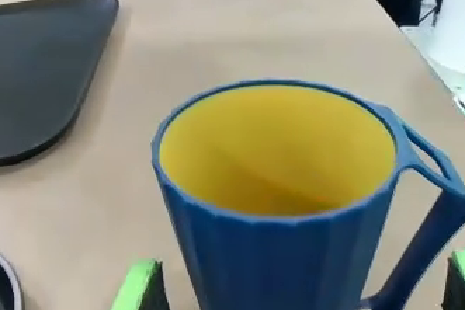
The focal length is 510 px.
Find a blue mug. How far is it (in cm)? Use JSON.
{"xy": [280, 173], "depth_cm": 20.4}
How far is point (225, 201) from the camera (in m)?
0.197
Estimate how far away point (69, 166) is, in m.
0.325
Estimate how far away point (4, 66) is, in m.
0.442
